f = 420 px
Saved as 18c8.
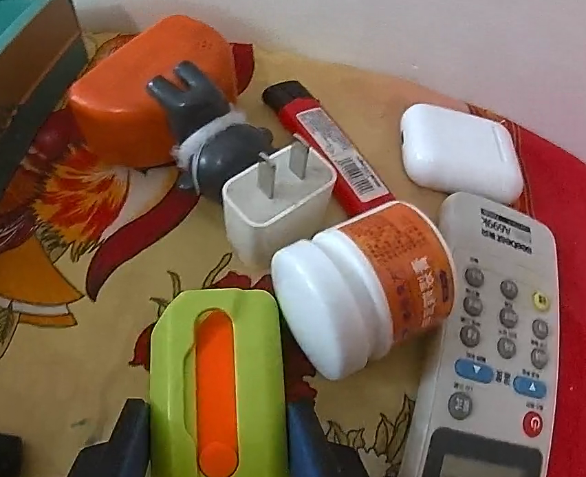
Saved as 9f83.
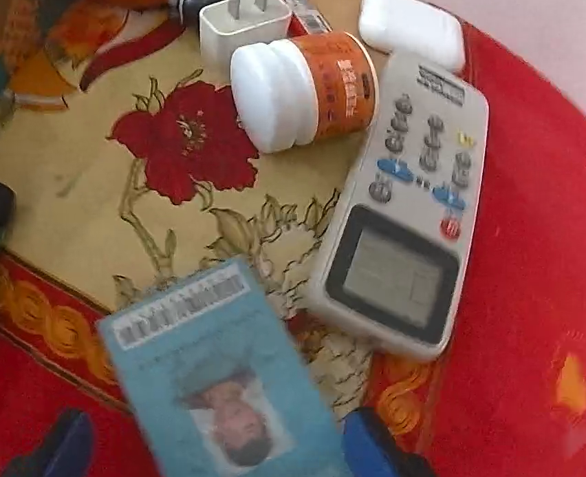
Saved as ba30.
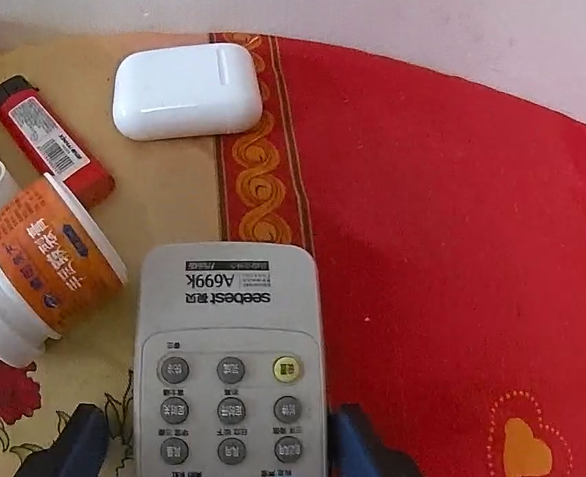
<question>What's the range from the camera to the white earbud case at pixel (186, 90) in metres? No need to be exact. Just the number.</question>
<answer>0.14</answer>
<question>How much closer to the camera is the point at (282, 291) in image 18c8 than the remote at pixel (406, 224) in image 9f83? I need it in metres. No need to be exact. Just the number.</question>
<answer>0.03</answer>
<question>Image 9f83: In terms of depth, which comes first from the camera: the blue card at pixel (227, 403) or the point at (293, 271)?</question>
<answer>blue card at pixel (227, 403)</answer>
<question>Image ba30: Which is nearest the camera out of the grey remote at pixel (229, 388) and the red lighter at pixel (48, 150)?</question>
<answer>grey remote</answer>
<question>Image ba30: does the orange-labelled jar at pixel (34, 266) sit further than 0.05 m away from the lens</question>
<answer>yes</answer>
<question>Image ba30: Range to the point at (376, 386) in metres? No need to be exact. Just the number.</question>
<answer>0.13</answer>
